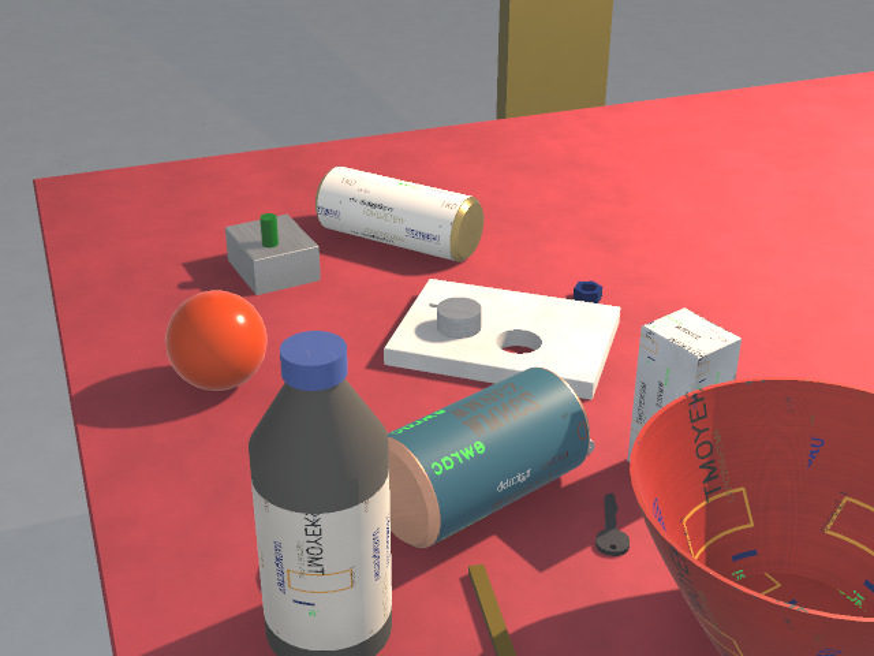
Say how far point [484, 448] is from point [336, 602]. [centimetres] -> 13.1 centimetres
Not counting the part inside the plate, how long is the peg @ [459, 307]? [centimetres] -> 1.6 centimetres
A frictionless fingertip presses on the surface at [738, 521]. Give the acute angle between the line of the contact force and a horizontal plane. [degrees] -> 29 degrees
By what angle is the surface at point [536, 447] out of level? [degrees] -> 64 degrees
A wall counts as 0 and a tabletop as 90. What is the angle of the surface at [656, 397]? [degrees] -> 0 degrees
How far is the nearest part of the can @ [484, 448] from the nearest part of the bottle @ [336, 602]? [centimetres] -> 3.4 centimetres
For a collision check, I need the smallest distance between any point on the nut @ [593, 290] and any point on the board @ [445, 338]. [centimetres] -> 1.7 centimetres
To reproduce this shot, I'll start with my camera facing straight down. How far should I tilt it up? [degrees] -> 59 degrees
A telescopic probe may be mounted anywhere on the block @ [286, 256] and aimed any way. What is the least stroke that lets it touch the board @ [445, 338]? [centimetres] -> 8.8 centimetres
